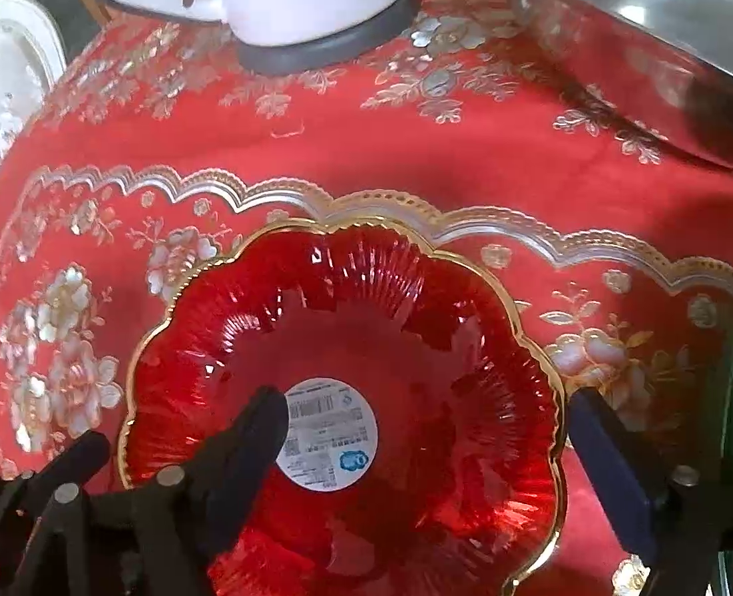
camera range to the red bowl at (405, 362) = 15.1 cm
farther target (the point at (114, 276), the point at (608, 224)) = the point at (114, 276)
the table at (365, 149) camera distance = 19.4 cm
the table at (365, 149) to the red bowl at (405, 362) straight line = 10.7 cm
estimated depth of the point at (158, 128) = 25.0 cm
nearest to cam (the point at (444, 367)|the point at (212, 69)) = the point at (444, 367)
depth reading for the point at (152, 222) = 21.5 cm
